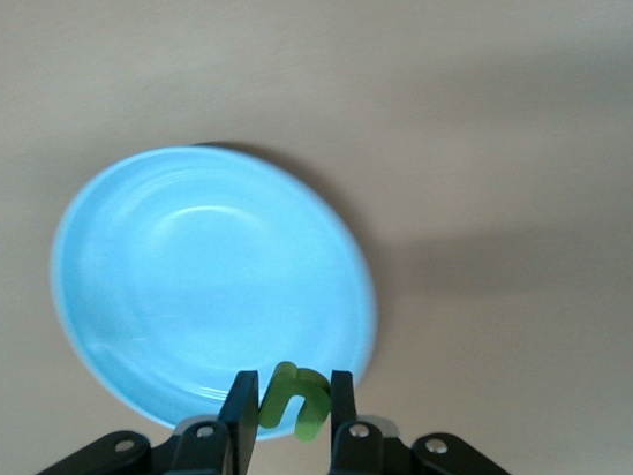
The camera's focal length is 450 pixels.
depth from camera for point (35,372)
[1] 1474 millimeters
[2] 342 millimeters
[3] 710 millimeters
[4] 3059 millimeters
[2] 342 millimeters
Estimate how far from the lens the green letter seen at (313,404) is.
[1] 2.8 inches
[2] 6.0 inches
[2] 6.0 inches
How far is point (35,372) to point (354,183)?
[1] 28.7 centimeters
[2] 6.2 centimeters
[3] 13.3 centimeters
[1] 28.7 centimeters
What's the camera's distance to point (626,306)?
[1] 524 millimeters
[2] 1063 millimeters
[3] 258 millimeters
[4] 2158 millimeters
[3] 258 millimeters
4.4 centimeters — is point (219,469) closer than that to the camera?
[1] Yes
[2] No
[2] No
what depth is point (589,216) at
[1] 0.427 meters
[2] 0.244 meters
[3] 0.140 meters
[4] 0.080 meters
[2] 0.244 meters
